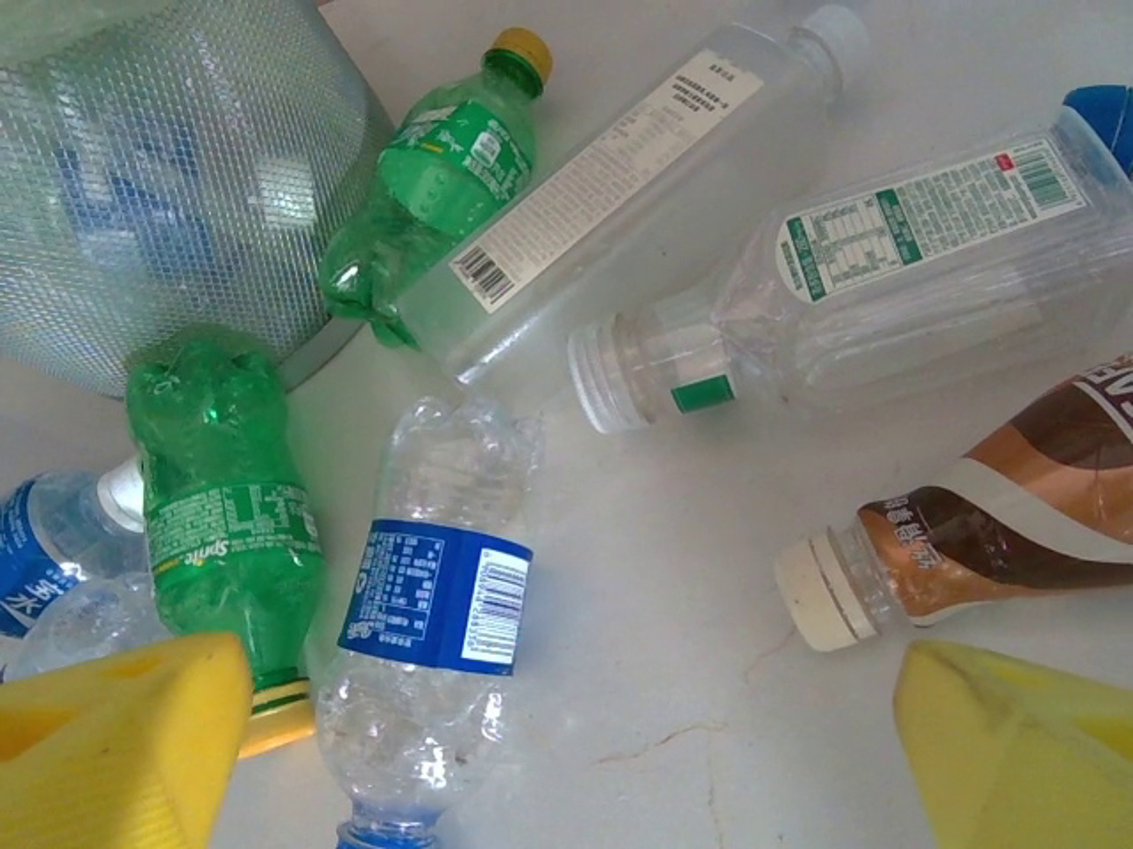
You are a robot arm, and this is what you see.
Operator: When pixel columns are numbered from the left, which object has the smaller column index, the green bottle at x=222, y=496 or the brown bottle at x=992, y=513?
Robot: the green bottle
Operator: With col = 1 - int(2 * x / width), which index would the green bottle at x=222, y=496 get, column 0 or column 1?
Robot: column 1
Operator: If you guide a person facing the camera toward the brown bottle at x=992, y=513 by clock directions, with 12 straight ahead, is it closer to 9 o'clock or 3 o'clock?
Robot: 9 o'clock
